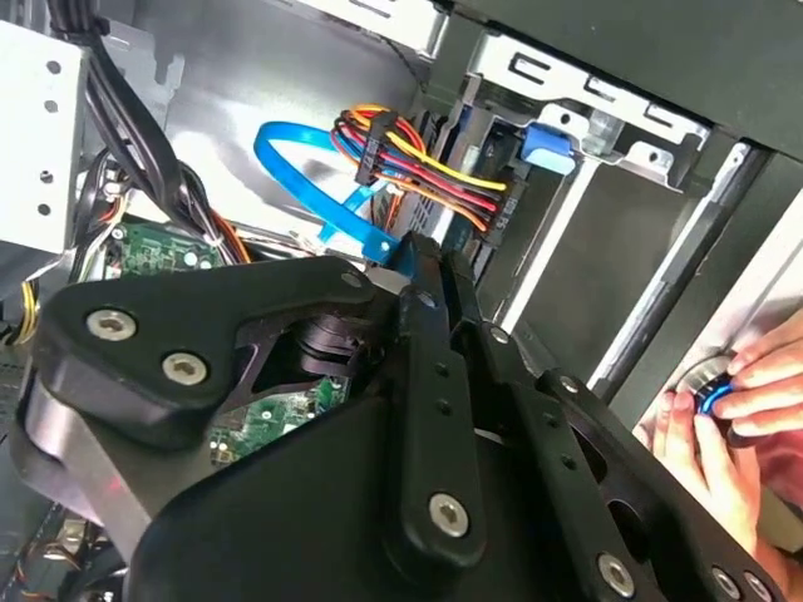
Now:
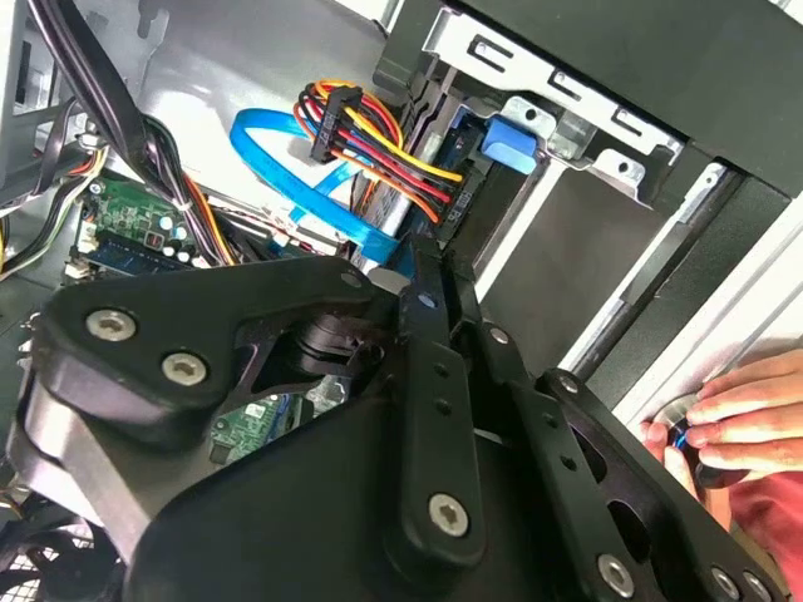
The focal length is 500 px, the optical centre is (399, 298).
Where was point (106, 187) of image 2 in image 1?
[127, 231]
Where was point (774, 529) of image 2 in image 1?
[798, 483]
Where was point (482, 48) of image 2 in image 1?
[521, 64]
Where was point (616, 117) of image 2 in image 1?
[648, 112]
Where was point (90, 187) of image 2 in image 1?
[113, 233]
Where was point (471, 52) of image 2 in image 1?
[511, 68]
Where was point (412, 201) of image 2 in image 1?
[457, 212]
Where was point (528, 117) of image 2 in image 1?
[563, 121]
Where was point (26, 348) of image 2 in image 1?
hidden
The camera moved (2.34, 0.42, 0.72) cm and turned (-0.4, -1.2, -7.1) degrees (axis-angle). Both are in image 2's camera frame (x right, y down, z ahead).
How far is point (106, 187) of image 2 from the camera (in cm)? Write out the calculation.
Same point in image 1: (127, 231)
Lens distortion: small
Corrected for the turn = (127, 231) rotated by (0.4, 1.2, 7.1) degrees = (151, 196)
Parallax in x = 151 - 106 = 45 px
Pixels from centre = 151 - 399 = -248 px
Depth = (focal length * move right - pixels from centre * move ahead) / parallax = (500 * 2.34 - (-248) * 0.72) / 45 = (1170 - (-178.56)) / 45 = 1348.56 / 45 = 30.0 cm
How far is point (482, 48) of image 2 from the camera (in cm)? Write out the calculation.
Same point in image 1: (521, 64)
Lens distortion: small
Corrected for the turn = (521, 64) rotated by (0.4, 1.2, 7.1) degrees = (561, 76)
Parallax in x = 561 - 482 = 79 px
Pixels from centre = 561 - 399 = 162 px
Depth = (focal length * move right - pixels from centre * move ahead) / parallax = (500 * 2.34 - 162 * 0.72) / 79 = (1170 - 116.64) / 79 = 1053.36 / 79 = 13.3 cm
